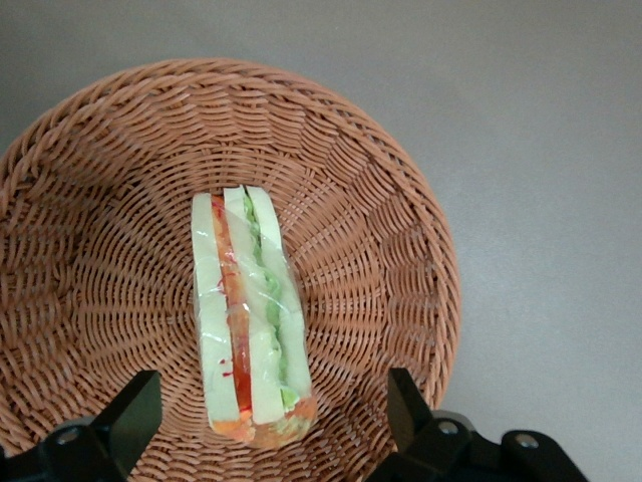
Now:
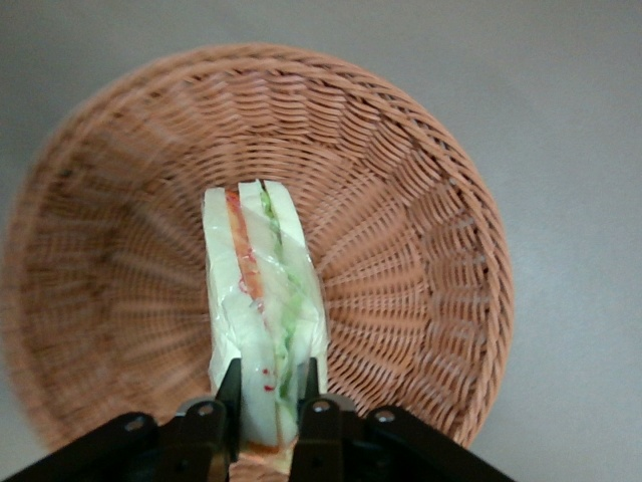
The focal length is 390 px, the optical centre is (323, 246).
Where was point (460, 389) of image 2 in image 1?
hidden
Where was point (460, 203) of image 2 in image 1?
[413, 215]
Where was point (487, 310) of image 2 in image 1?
[436, 316]
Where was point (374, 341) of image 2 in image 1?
[333, 343]
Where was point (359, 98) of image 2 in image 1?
[318, 114]
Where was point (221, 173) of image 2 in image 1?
[186, 179]
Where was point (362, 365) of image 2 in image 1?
[323, 366]
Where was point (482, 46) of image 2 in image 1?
[439, 63]
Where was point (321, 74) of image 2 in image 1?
[281, 91]
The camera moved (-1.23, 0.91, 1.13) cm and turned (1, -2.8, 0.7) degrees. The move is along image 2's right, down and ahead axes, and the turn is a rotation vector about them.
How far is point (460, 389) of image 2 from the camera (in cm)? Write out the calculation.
In image 1: hidden, so can't triangulate
Depth: about 23.2 cm
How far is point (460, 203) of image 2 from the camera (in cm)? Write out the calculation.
In image 1: (413, 215)
Lens distortion: small
With the camera's turn undone = (413, 215) rotated by (-1, 2.8, -0.7) degrees = (433, 220)
Parallax in x = 433 - 460 = -27 px
Pixels from centre = 433 - 323 = 110 px
Depth = (focal length * move right - pixels from centre * move ahead) / parallax = (390 * (-1.23) - 110 * 1.13) / (-27) = (-479.7 - 124.3) / (-27) = -604 / (-27) = 22.4 cm
